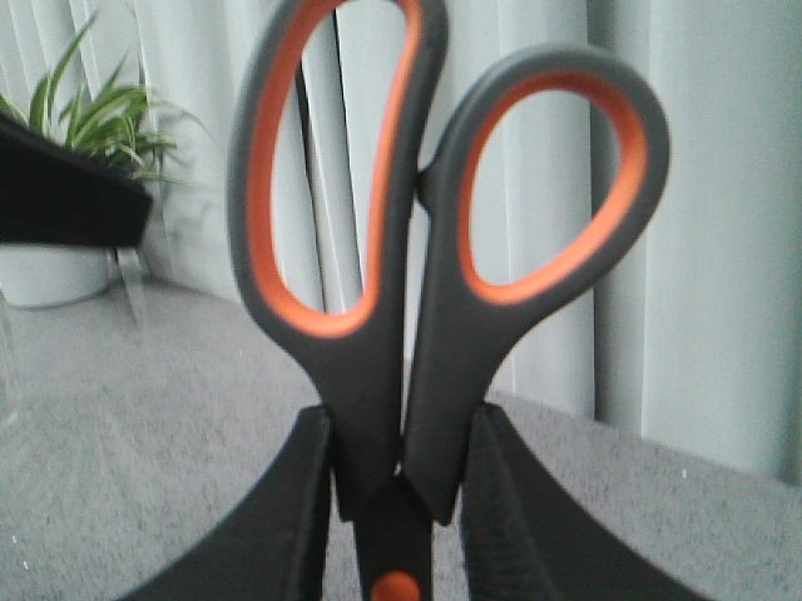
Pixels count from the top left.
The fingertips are 19.3 centimeters off the table.
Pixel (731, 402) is 4.7 centimeters above the table.
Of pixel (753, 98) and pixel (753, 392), pixel (753, 392) is lower.
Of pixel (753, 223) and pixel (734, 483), pixel (734, 483) is lower.
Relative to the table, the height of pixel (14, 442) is 0.0 centimeters.
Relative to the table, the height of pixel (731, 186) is 19.8 centimeters.
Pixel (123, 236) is 21.8 centimeters above the table.
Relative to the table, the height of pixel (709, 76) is 26.6 centimeters.
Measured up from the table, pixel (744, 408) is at 4.4 centimeters.
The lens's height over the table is 25.7 centimeters.
